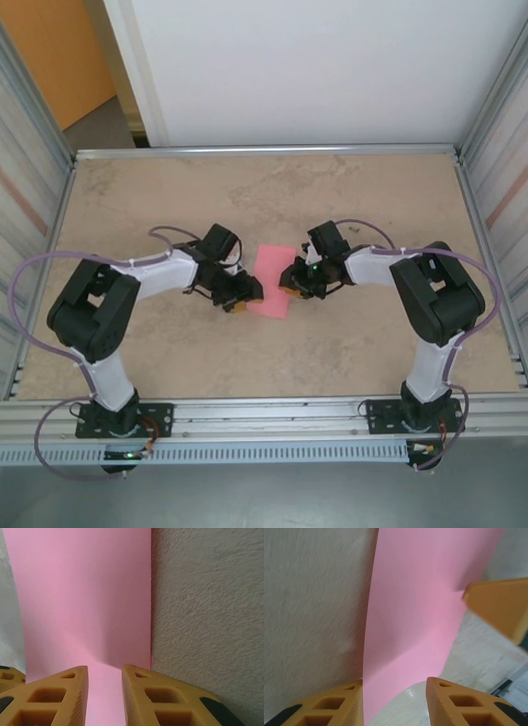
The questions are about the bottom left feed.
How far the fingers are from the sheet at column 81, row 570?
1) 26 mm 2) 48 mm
2)
